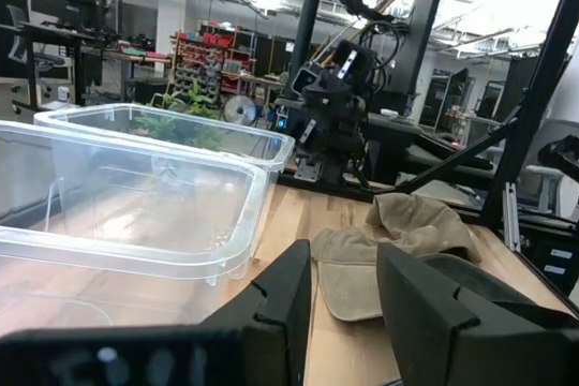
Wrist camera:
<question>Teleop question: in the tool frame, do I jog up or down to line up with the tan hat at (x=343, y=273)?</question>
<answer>Down</answer>
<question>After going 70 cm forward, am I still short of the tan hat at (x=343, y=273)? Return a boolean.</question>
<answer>False</answer>
